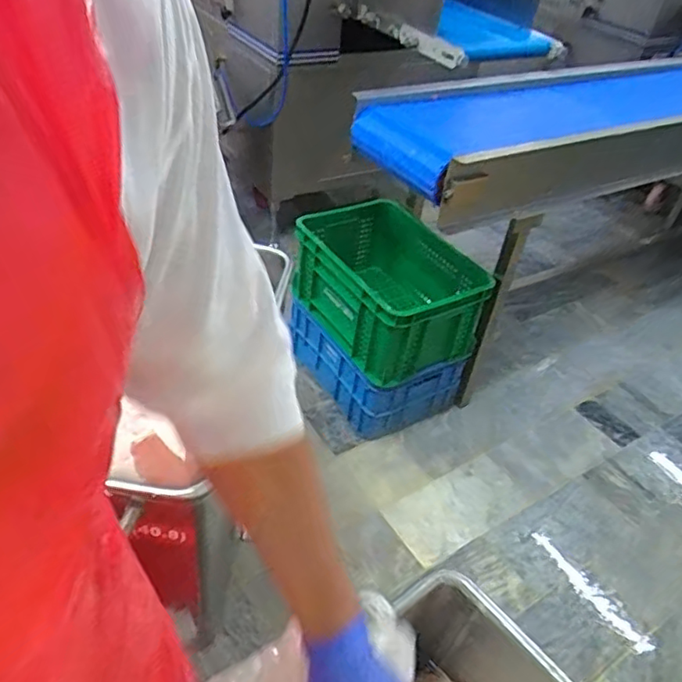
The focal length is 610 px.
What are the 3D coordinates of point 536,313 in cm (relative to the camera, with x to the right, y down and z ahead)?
(77.3, -11.0, 239.2)

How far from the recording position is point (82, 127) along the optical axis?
0.565ft

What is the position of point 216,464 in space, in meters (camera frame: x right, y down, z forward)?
(-0.094, 0.093, 0.456)

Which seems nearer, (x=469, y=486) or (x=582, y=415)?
(x=469, y=486)

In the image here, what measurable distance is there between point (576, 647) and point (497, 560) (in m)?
0.251

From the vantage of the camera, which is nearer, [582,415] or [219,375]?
[219,375]

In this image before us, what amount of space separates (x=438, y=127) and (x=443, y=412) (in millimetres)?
856

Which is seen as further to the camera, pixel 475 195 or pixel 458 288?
pixel 458 288

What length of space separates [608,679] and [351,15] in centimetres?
204.5

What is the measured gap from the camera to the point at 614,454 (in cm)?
174.5

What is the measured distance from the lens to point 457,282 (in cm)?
173.9

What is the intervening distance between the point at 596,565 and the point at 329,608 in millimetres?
1267

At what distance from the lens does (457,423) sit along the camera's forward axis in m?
1.869

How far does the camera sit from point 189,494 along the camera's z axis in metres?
0.793

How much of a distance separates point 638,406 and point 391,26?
1.416m

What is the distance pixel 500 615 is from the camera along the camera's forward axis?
726 millimetres

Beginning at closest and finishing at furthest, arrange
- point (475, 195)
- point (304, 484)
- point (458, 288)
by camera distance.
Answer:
point (304, 484)
point (475, 195)
point (458, 288)

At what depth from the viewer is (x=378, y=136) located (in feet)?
4.854

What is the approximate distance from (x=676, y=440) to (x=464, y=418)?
0.621 meters

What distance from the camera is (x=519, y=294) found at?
8.111ft

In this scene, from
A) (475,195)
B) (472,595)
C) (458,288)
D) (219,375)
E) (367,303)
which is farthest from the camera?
(458,288)

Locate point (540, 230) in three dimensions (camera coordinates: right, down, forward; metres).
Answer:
(0.857, -0.475, 2.600)

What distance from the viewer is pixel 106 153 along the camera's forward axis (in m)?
0.181
